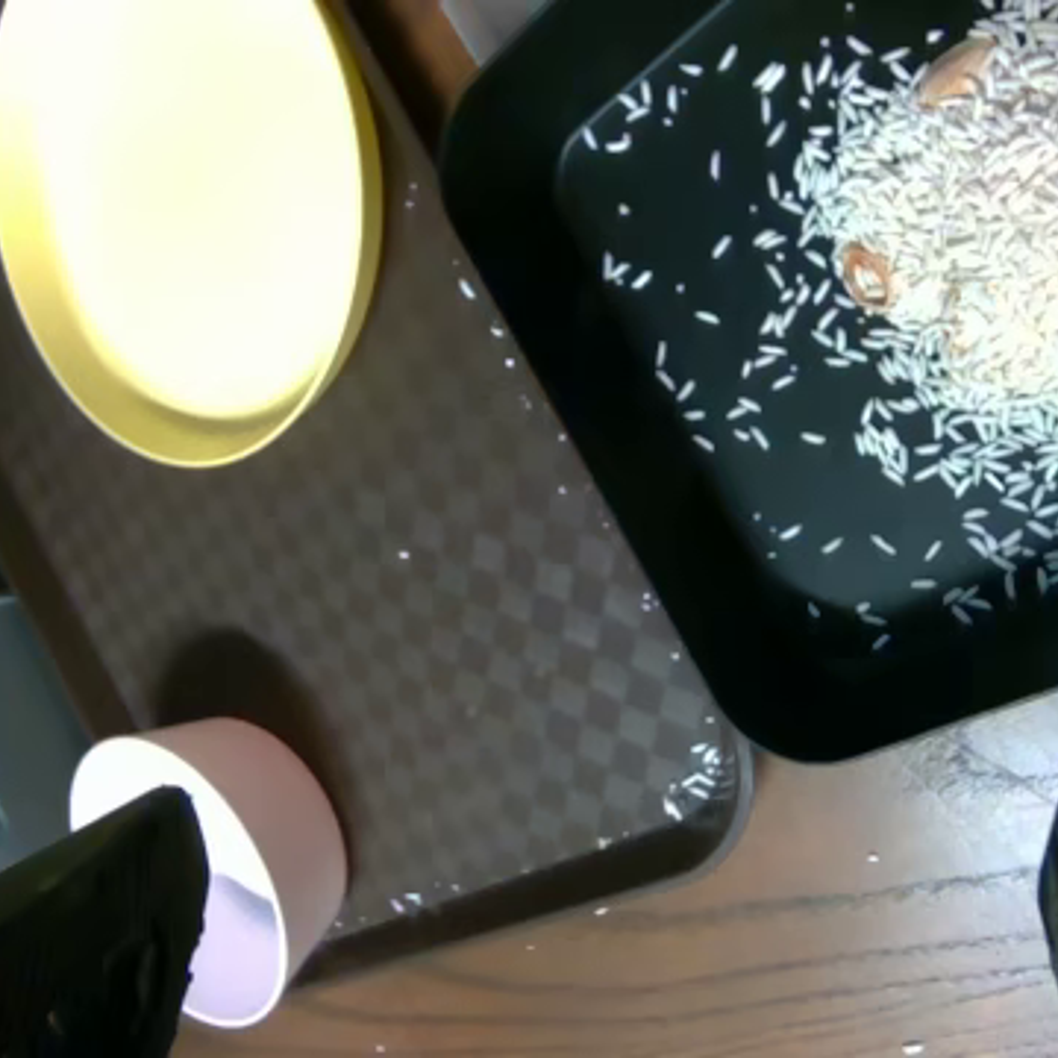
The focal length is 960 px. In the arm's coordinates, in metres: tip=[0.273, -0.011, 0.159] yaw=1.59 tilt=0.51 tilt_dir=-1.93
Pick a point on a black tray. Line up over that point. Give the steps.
Black tray: pixel (827, 695)
Where the gripper would land: (926, 517)
Gap right in the picture: about -0.020 m
Gap up in the picture: about -0.050 m
Picture right, in the arm's axes = (cos(yaw), sin(yaw)) = (cos(1.59), sin(1.59)) = (-0.019, 1.000)
Picture up, in the arm's axes = (-sin(yaw), cos(yaw)) = (-1.000, -0.019)
Move = gap right * picture right + gap up * picture up = -0.020 * (-0.019, 1.000) + (-0.050) * (-1.000, -0.019) = (0.050, -0.019) m
Target = tip + move = (0.273, -0.011) + (0.050, -0.019) = (0.323, -0.030) m
Length of the move = sqrt(0.050^2 + (-0.019)^2) = 0.053 m
Lined up before moving (within 0.02 m)? 0.053 >= 0.02, so no
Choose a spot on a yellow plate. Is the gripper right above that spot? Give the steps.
Yellow plate: pixel (180, 116)
Where the gripper would land: (926, 517)
Gap right in the picture: about -0.253 m
Gap up in the picture: about 0.112 m
Picture right, in the arm's axes = (cos(yaw), sin(yaw)) = (cos(1.59), sin(1.59)) = (-0.019, 1.000)
Picture up, in the arm's axes = (-sin(yaw), cos(yaw)) = (-1.000, -0.019)
Move = gap right * picture right + gap up * picture up = -0.253 * (-0.019, 1.000) + 0.112 * (-1.000, -0.019) = (-0.107, -0.255) m
Target = tip + move = (0.273, -0.011) + (-0.107, -0.255) = (0.166, -0.266) m
Length of the move = sqrt((-0.107)^2 + (-0.255)^2) = 0.277 m
Lined up (within 0.02 m)? 0.277 >= 0.02, so no
